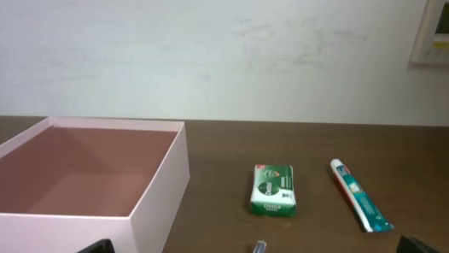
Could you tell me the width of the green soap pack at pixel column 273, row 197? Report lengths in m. 0.052 meters
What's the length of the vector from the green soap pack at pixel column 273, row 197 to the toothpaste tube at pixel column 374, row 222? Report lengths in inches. 5.0 inches
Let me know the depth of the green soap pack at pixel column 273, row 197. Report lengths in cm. 34.8 centimeters
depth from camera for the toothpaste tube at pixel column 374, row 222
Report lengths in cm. 33.6 centimeters
